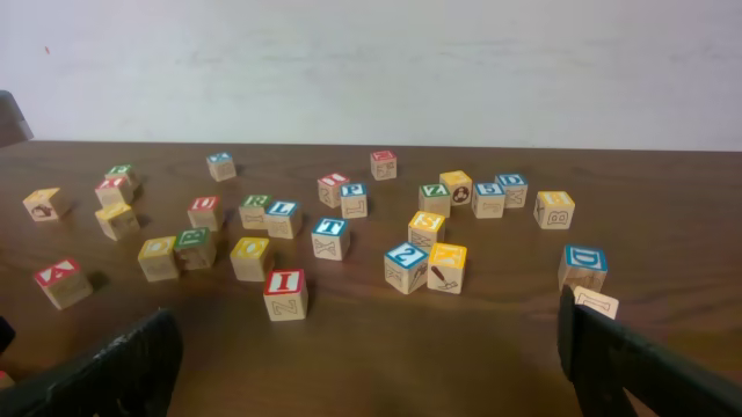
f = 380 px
[request] If the wooden cube seen at [284, 294] and the J-marked block seen at [554, 204] swapped places, on which side of the wooden cube seen at [284, 294] would the J-marked block seen at [554, 204] then be in the image, right or left?
1. left
2. right
[reply] 1
[request] Should a planner that only sees the right half of the picture be able to grasp the J-marked block seen at [554, 204]?
1. yes
2. no
[reply] 1
